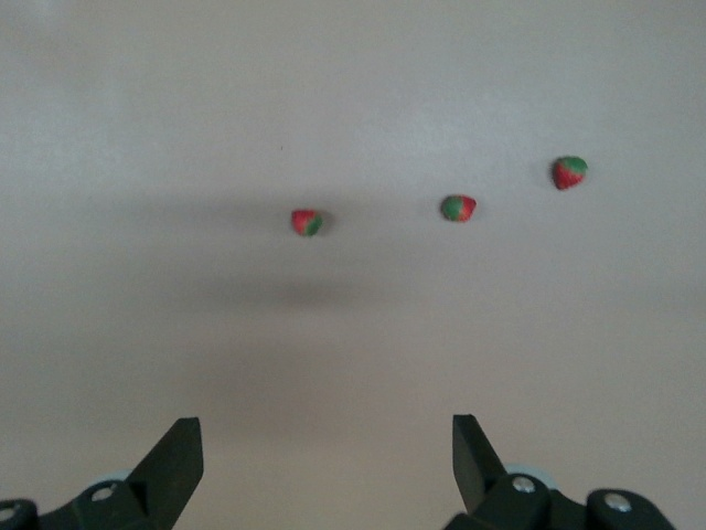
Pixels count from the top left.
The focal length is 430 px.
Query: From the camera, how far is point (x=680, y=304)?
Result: 49.9 cm.
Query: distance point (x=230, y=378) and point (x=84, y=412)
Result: 21.7 cm.
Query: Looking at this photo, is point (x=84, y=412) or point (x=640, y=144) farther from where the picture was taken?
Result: Point (x=84, y=412).
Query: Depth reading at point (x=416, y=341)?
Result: 53.6 cm.
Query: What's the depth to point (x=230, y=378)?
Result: 56.4 cm.
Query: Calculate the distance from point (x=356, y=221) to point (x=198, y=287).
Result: 22.0 cm.
